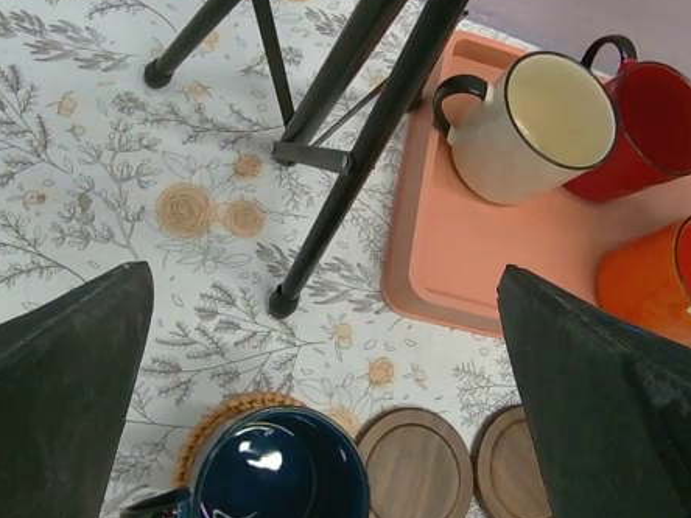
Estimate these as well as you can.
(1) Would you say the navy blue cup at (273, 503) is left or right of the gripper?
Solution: left
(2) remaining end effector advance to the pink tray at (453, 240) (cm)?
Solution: I'd say 18.9 centimetres.
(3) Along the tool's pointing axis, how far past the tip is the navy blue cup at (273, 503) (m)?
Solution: The navy blue cup at (273, 503): 0.015 metres.
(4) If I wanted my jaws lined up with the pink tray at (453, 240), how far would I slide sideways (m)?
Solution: 0.090 metres right to line up with the pink tray at (453, 240).
